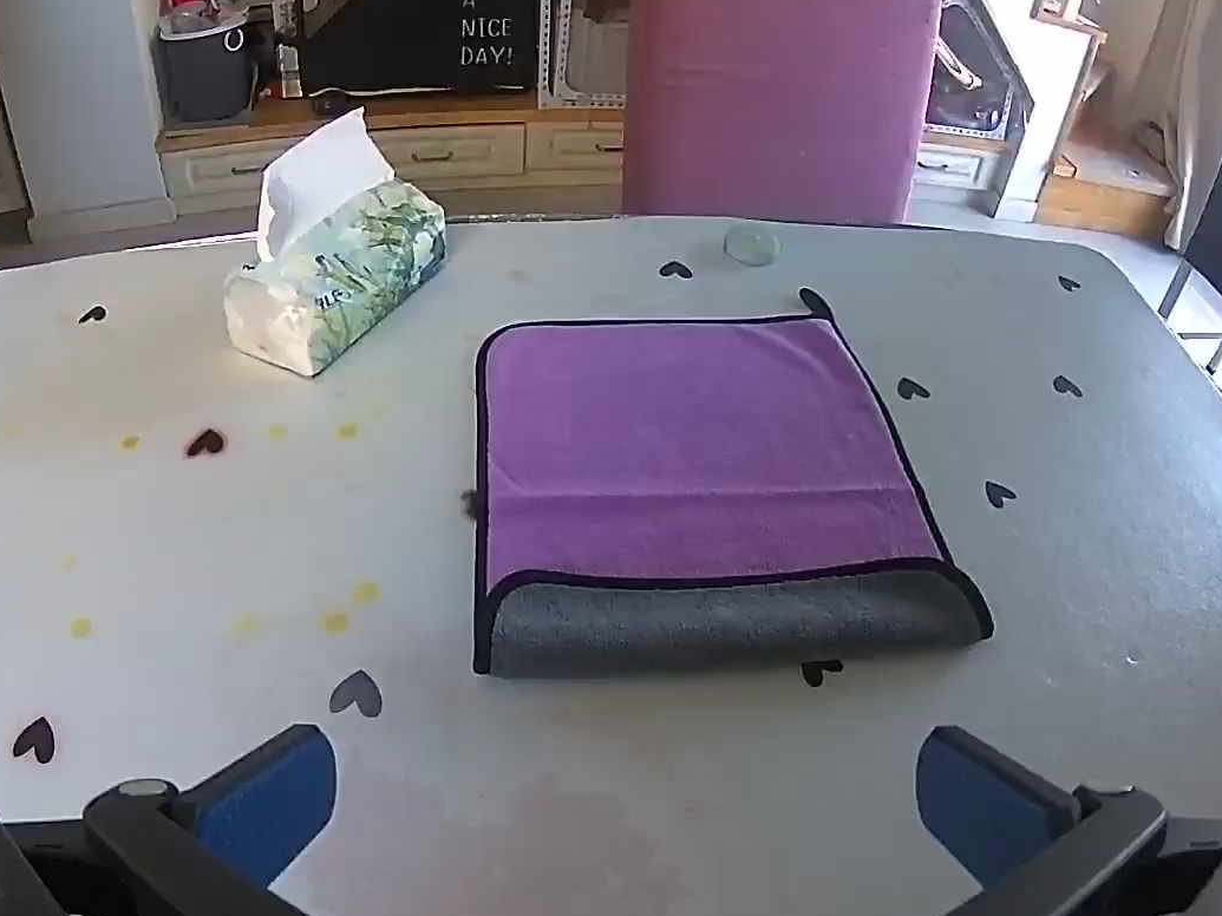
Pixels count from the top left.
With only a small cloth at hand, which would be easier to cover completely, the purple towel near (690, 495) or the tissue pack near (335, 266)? The tissue pack.
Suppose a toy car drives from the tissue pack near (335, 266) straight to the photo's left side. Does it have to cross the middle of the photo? No.
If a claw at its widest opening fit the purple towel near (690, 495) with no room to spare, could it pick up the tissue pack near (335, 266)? Yes.
